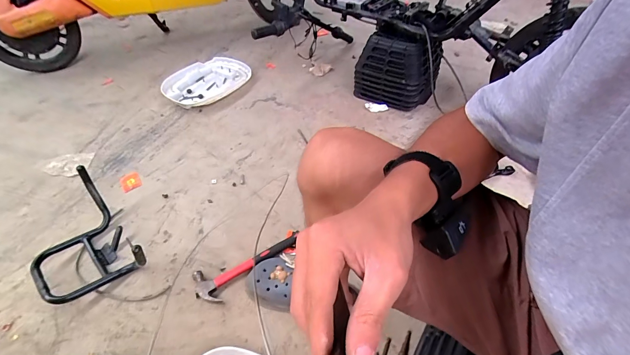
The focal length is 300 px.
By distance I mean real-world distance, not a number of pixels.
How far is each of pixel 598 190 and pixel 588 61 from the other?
9.7cm

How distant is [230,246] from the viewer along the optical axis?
2.569 feet

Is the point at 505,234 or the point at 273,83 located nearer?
the point at 505,234

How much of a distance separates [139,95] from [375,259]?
1382mm

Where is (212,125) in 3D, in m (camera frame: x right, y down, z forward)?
(-0.382, -0.195, 1.122)

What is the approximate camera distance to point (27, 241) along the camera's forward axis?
793 mm

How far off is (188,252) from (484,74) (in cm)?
130.6

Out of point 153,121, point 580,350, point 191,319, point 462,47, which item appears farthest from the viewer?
point 462,47

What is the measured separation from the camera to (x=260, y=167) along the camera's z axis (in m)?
0.976

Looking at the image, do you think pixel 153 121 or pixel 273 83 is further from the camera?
pixel 273 83

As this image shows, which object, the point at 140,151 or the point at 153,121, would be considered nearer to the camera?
the point at 140,151

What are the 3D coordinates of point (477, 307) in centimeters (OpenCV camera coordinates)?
(18.1, 14.5, 33.5)

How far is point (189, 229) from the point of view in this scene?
82.7cm

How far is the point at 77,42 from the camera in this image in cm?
142.0

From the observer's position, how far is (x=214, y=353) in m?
0.583

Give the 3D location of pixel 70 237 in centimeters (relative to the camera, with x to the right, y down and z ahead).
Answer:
(-65.9, 16.0, 80.9)

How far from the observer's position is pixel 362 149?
1.130 feet

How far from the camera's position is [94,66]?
1.367 m

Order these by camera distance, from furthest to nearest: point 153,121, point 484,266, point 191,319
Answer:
point 153,121
point 191,319
point 484,266

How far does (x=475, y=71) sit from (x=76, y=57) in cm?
183.0

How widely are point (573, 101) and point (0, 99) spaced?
1821mm

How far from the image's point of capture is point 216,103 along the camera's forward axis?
1.200m

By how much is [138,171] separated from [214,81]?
1.755 ft
